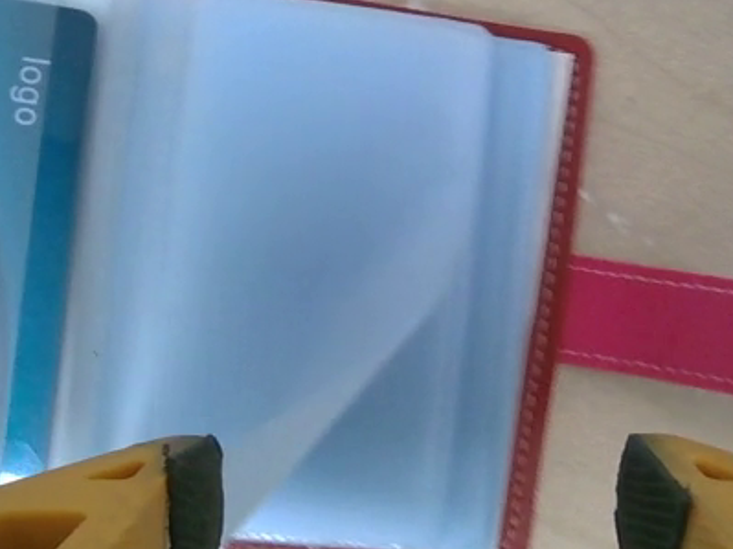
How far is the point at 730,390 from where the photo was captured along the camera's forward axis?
0.434ft

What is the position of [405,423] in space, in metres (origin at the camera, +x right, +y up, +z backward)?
(0.007, -0.027, -0.135)

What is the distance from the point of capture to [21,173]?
0.12 m

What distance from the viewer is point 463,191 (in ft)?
0.43

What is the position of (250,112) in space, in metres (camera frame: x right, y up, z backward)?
(-0.020, 0.028, -0.126)

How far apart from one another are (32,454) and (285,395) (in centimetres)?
4.4

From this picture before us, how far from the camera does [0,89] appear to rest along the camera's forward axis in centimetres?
12.2

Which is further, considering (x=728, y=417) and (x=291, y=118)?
(x=728, y=417)

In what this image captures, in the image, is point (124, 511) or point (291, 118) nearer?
point (124, 511)

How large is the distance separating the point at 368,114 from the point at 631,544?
3.12 inches

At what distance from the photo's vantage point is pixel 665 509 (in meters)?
0.08

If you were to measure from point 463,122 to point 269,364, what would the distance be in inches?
2.20

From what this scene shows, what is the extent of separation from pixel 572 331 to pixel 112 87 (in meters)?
0.10

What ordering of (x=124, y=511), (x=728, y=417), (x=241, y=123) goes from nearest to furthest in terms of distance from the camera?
(x=124, y=511)
(x=241, y=123)
(x=728, y=417)

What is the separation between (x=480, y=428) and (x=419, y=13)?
0.261 ft

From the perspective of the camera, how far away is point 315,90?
0.416 ft

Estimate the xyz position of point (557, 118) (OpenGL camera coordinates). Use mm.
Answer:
(37, 30, -136)

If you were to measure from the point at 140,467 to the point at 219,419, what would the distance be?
46mm

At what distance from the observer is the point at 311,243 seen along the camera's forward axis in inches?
5.13

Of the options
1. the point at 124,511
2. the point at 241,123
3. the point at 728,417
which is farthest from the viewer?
the point at 728,417

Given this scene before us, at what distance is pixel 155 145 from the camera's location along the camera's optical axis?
0.13 m

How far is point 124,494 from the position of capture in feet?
0.26

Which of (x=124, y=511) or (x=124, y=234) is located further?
(x=124, y=234)
